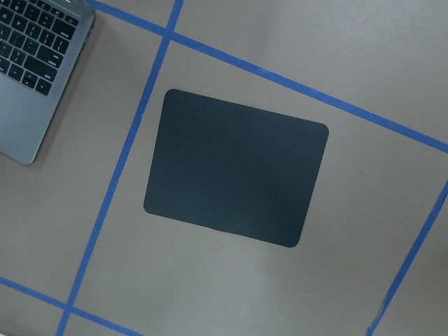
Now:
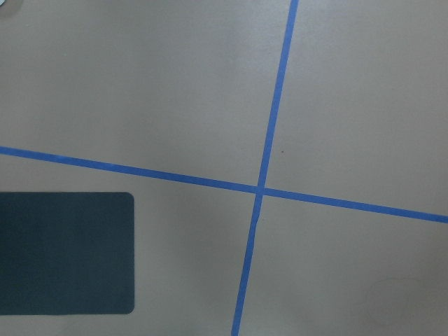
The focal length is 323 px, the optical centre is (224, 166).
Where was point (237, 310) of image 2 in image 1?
[399, 272]
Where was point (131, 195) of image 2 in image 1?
[327, 128]
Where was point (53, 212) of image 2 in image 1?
[241, 127]
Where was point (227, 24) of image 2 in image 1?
out of view
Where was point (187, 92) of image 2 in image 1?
[420, 28]
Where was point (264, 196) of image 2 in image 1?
out of view
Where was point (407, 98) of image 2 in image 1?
out of view
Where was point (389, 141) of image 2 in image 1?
out of view
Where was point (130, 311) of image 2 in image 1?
[293, 246]
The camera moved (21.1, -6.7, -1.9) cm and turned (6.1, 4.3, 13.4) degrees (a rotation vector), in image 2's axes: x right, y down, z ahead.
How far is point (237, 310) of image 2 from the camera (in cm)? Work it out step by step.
Same point in image 1: (399, 272)
Lens distortion: small
With the camera's turn undone = (399, 272) rotated by (-6.1, -4.3, -13.4) degrees = (398, 265)
Shift in x = 398 - 237 = 161 px
Pixels from centre = 398 - 224 = 174 px
Depth = (focal length * move right - pixels from centre * move ahead) / shift = (323 * 21.1 - 174 * (-1.9)) / 161 = (6815.3 - (-330.6)) / 161 = 7145.9 / 161 = 44.4 cm
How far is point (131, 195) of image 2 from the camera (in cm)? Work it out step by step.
Same point in image 1: (327, 128)
Lens distortion: small
With the camera's turn undone = (327, 128) rotated by (-6.1, -4.3, -13.4) degrees = (293, 143)
Shift in x = 293 - 131 = 162 px
Pixels from centre = 293 - 224 = 69 px
Depth = (focal length * move right - pixels from centre * move ahead) / shift = (323 * 21.1 - 69 * (-1.9)) / 162 = (6815.3 - (-131.1)) / 162 = 6946.4 / 162 = 42.9 cm
